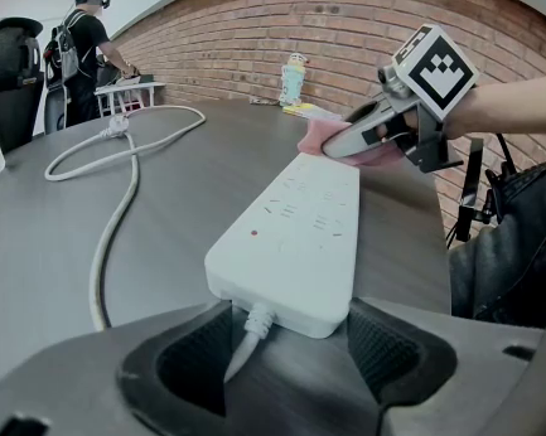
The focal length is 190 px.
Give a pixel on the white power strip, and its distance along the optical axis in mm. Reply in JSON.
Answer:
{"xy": [296, 226], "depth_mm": 131}

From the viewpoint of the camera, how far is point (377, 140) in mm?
188

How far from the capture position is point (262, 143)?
0.340 metres

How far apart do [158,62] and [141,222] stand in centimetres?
211.1

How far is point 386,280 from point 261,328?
0.110m

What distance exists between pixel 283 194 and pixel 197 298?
0.331 ft

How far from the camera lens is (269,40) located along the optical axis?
72.1 centimetres

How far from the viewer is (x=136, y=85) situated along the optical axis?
123.6 cm

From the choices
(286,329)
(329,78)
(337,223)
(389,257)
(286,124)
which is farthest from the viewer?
(329,78)

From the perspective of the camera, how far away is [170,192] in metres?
0.193

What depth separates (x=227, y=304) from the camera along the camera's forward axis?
0.089m

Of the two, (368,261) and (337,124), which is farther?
(337,124)

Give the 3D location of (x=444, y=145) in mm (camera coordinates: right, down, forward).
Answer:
(207, -88, 170)

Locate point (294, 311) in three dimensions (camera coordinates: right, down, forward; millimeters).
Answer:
(10, 48, 92)

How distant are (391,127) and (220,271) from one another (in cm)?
21.8

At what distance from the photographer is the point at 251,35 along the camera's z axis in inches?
29.74

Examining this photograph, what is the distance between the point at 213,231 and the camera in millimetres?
160

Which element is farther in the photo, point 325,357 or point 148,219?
point 148,219
